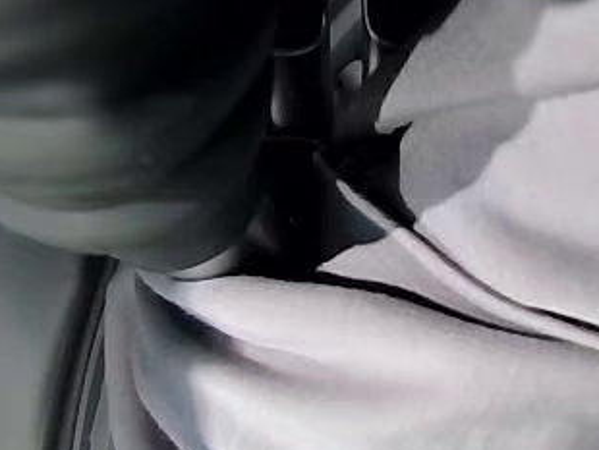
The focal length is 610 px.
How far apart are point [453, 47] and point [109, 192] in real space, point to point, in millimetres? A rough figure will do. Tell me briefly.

Close to 49 mm.

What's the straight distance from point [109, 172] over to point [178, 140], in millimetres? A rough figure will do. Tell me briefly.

Approximately 9 mm.

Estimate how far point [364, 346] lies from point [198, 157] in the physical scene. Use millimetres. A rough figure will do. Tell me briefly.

It comes to 33 mm.

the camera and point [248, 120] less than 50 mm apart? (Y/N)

N

